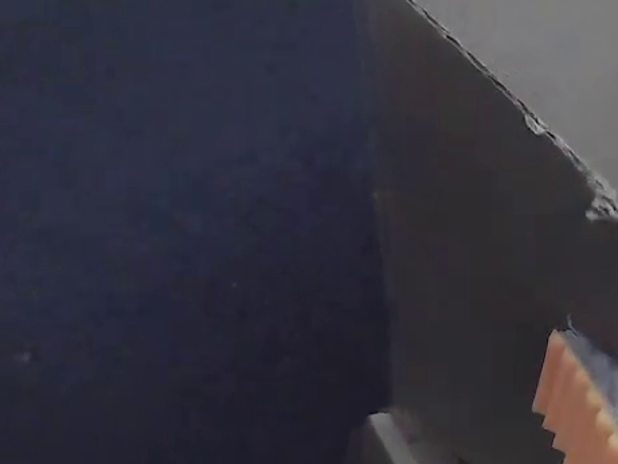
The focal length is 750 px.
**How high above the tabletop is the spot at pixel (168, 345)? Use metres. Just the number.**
0.000

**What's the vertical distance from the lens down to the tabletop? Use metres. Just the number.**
0.278

